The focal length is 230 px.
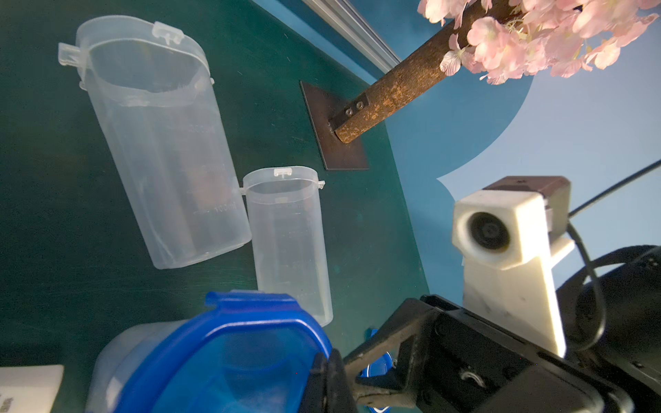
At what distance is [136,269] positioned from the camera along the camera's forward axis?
16.6cm

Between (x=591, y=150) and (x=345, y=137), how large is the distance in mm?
429

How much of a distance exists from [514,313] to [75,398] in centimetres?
24.9

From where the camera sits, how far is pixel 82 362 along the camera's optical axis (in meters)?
0.139

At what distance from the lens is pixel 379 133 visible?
0.508 meters

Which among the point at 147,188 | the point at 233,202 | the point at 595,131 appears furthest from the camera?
the point at 595,131

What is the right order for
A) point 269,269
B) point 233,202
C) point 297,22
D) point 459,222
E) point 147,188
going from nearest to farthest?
point 459,222 → point 147,188 → point 233,202 → point 269,269 → point 297,22

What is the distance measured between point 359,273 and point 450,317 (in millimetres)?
226

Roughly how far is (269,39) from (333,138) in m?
0.151

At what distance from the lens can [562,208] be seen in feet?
0.362

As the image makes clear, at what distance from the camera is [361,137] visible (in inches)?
17.55

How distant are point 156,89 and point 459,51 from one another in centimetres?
29.9

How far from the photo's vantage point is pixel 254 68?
0.283 m

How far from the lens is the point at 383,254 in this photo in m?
0.417

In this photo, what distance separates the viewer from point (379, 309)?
37.4cm

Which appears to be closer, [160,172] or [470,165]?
[160,172]

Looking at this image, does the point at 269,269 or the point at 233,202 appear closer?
the point at 233,202

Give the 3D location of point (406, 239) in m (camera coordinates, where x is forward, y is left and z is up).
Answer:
(0.496, -0.173, -0.033)

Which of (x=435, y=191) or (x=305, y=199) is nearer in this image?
(x=305, y=199)

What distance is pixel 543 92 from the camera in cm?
43.0

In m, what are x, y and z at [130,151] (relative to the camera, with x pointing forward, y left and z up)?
(0.136, 0.115, 0.040)

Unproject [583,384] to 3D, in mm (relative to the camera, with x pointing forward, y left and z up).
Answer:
(90, -101, -58)

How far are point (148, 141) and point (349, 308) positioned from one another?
28.0cm
